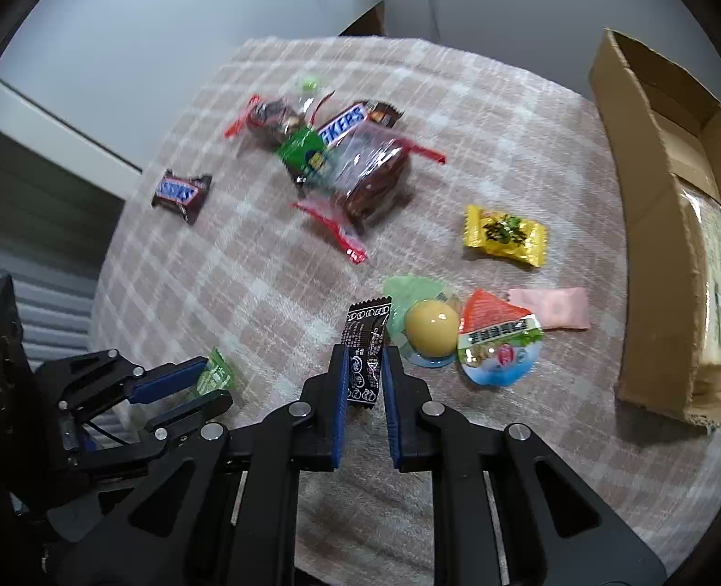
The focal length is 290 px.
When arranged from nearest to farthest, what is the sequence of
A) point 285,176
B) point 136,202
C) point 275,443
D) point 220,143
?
1. point 275,443
2. point 285,176
3. point 220,143
4. point 136,202

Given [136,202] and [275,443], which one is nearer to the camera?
[275,443]

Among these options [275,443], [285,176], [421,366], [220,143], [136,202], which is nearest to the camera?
[275,443]

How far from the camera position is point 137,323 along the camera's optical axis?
7.85 inches

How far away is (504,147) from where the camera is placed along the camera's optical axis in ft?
0.473

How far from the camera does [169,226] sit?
207 millimetres

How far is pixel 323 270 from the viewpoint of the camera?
0.161 meters

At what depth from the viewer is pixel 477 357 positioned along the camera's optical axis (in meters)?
0.116

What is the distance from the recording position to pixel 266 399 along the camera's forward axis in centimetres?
15.5

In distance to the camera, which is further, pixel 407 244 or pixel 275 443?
pixel 407 244

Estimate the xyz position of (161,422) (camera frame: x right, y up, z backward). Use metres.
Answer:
(-0.102, -0.068, -0.109)

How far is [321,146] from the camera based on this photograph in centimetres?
14.6

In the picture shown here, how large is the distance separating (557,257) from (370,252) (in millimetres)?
106

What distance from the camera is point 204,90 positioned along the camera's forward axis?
0.241 meters

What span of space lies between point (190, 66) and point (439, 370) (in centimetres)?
42.3

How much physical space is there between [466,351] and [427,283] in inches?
1.66

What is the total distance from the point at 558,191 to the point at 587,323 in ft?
0.259

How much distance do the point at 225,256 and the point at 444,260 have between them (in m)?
0.143

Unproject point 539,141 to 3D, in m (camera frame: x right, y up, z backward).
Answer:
(0.117, 0.097, -0.138)

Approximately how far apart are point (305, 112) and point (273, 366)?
0.560 ft

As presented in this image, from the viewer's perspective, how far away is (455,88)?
0.159 metres

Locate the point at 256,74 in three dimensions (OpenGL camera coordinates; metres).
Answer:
(-0.111, 0.228, -0.219)

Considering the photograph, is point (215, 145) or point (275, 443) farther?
point (215, 145)
